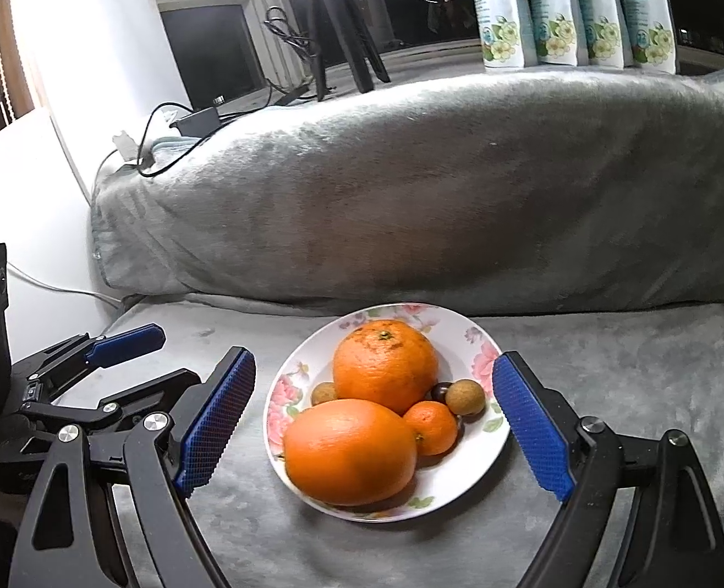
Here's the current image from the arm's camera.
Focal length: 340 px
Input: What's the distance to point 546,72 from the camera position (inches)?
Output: Roughly 6.6 inches.
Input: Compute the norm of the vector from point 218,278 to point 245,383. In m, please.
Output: They're about 0.318 metres apart.
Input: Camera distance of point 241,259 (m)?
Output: Roughly 0.331 metres.
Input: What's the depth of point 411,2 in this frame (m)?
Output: Roughly 0.689 metres.
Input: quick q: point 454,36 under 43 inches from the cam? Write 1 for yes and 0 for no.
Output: 1
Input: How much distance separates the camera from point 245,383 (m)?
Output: Roughly 0.109 metres from the viewpoint.
